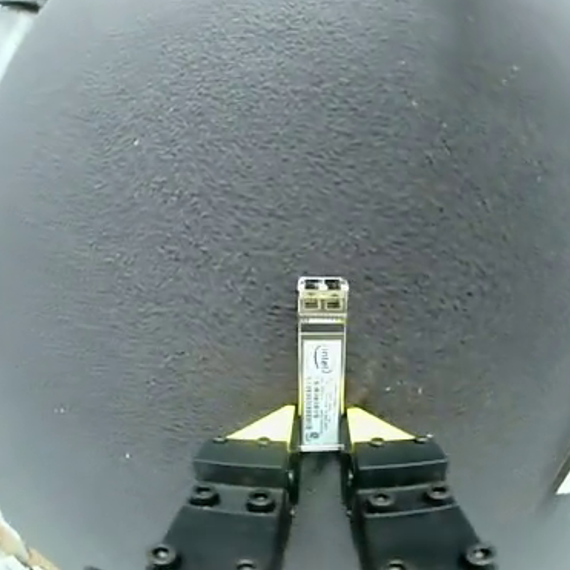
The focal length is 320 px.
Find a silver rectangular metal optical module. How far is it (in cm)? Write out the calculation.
Pixel: (323, 297)
Endpoints: (298, 364), (344, 364)
Size in the image = 344 - 298 = 46 px
Real size ≈ 1.4 cm
Depth = focal length × real size / size in the image = 320 × 1.4 / 46 = 9.7 cm
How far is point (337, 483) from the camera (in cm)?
9.9
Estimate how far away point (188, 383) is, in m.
0.10
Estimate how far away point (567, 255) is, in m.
0.09
